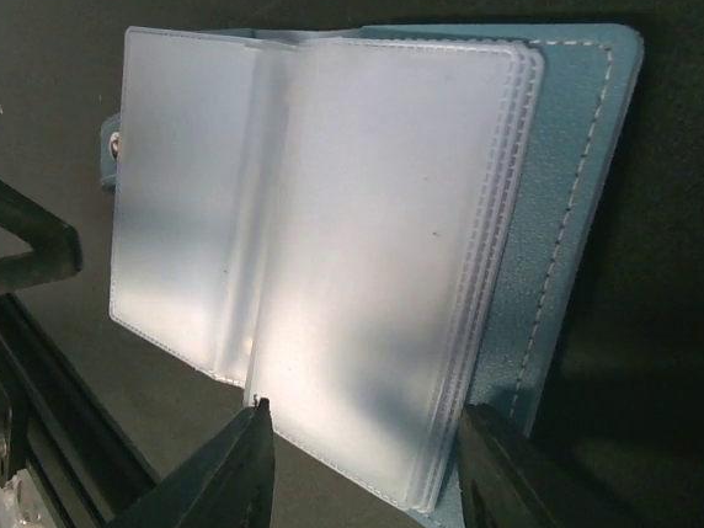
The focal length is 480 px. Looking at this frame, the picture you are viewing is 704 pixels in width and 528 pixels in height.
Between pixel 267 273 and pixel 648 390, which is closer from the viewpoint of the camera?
pixel 648 390

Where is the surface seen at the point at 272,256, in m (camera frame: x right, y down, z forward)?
(-0.019, -0.002, 0.118)

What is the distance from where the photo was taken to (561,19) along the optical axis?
0.084m

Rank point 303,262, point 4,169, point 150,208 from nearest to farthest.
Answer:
point 303,262, point 150,208, point 4,169

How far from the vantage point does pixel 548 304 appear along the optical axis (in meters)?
0.082

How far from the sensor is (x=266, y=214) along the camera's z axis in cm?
12.1

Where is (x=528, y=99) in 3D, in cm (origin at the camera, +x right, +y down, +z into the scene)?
(2.9, -2.7, 7.7)

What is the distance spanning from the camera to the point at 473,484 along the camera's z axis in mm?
87

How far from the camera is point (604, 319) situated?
0.081m

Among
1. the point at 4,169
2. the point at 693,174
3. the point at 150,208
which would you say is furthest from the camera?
the point at 4,169

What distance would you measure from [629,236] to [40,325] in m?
0.316

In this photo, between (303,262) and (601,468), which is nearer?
(601,468)

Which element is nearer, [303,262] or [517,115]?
[517,115]

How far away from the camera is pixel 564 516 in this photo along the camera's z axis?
5.5 cm

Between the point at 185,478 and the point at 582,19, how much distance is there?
0.096 metres

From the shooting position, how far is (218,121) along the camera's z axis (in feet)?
0.410

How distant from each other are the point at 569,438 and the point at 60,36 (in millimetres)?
281

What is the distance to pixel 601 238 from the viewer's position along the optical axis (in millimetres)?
81

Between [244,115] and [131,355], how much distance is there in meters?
0.129

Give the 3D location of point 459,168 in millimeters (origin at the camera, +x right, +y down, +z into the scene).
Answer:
(19, -17, 84)

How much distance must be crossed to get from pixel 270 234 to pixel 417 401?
5.4cm

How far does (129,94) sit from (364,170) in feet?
0.299

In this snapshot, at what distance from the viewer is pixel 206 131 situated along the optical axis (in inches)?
5.04
